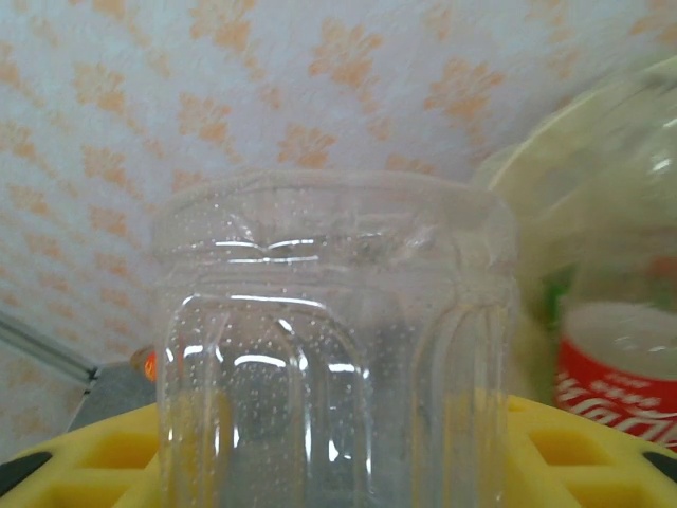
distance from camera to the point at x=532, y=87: 307 millimetres
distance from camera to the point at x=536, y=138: 239 millimetres
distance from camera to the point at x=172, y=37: 320 millimetres
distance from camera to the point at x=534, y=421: 73 millimetres
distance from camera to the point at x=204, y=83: 344 millimetres
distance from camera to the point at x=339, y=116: 350 millimetres
